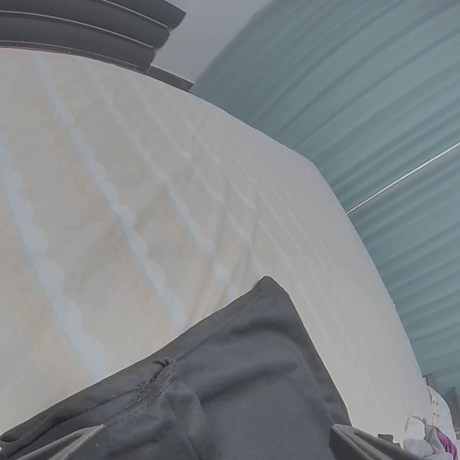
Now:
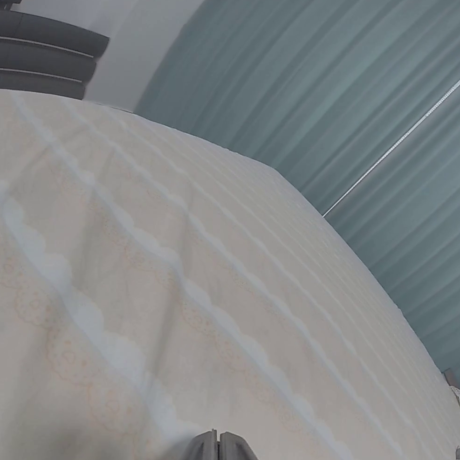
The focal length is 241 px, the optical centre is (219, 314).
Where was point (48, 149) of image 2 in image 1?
[194, 138]
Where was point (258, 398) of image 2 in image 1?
[281, 272]
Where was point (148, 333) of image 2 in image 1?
[247, 232]
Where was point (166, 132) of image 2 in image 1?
[240, 128]
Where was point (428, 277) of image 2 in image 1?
[426, 286]
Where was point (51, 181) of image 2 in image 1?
[203, 159]
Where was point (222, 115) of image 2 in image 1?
[275, 106]
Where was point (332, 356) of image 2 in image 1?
[319, 283]
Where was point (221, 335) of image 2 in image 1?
[270, 245]
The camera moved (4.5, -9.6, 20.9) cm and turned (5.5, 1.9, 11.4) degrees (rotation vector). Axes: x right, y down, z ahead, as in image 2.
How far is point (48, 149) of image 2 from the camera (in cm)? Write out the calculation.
Match in image 1: (194, 138)
Lens distortion: too large to triangulate
Depth ~ 16.0 cm
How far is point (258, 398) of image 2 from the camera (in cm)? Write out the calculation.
Match in image 1: (281, 272)
Lens distortion: small
With the camera's turn undone = (281, 272) rotated by (-5.5, -1.9, -11.4) degrees = (265, 285)
Parallax in y = 285 - 398 = -113 px
Pixels from centre = 285 - 314 = -29 px
Depth = (focal length * move down - pixels from centre * move ahead) / parallax = (241 * (-9.6) - (-29) * 20.9) / (-113) = (-2313.6 - (-606.1)) / (-113) = -1707.5 / (-113) = 15.1 cm
